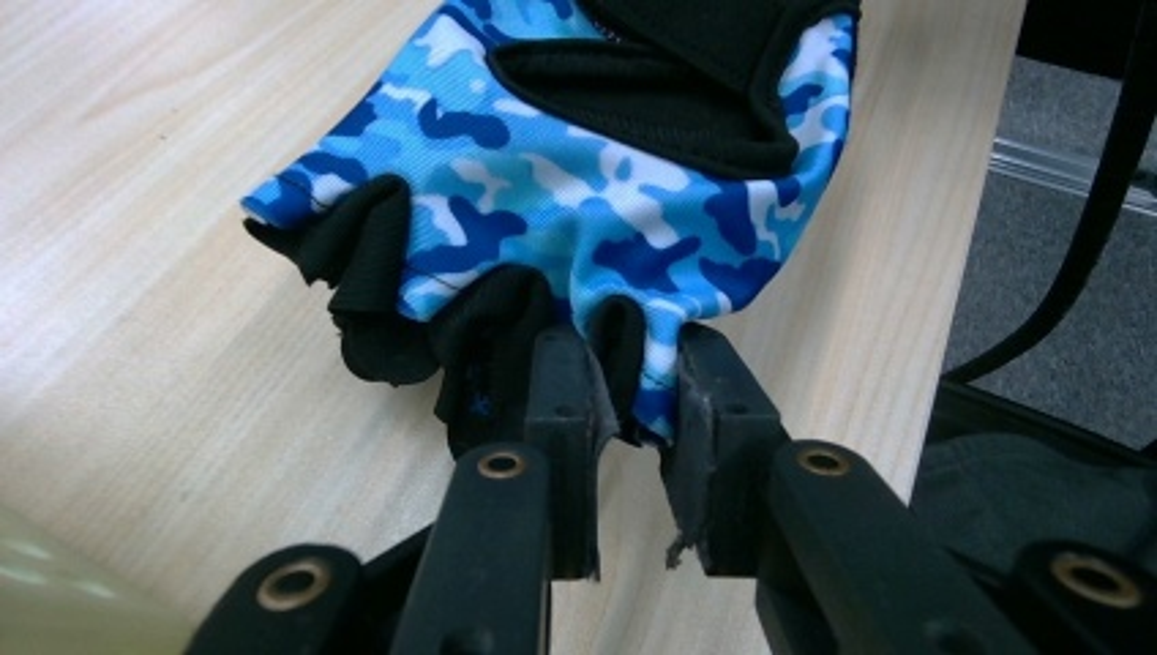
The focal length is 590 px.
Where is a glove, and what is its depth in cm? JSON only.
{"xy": [585, 146], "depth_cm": 8.8}
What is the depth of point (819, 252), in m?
0.16
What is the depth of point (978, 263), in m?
0.96
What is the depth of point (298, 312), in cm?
15.2
